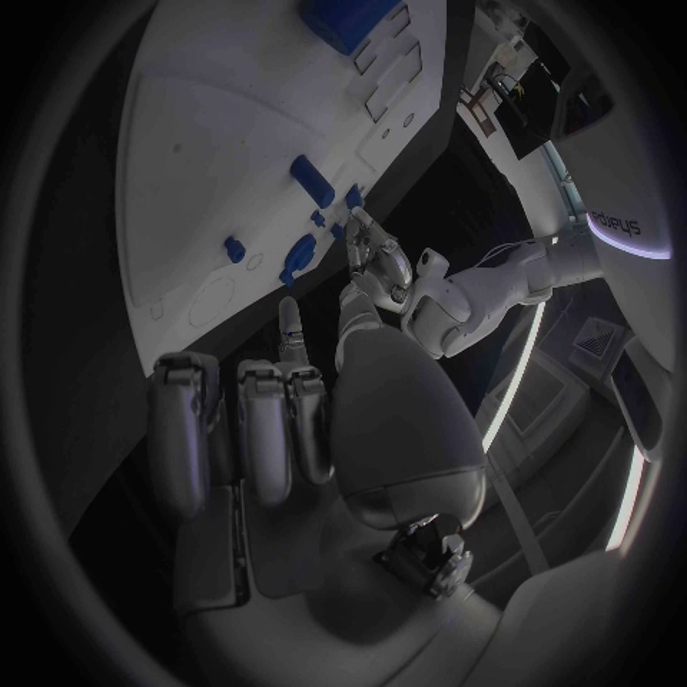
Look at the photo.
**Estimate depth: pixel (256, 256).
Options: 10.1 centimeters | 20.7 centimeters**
20.7 centimeters

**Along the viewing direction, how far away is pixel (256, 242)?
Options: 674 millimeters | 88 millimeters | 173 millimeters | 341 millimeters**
173 millimeters

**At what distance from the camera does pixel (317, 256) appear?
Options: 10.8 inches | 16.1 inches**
16.1 inches

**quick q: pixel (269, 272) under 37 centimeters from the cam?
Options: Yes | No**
Yes

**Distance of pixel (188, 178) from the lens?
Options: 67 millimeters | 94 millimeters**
67 millimeters

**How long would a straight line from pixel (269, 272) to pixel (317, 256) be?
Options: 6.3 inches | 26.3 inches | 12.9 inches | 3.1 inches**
6.3 inches

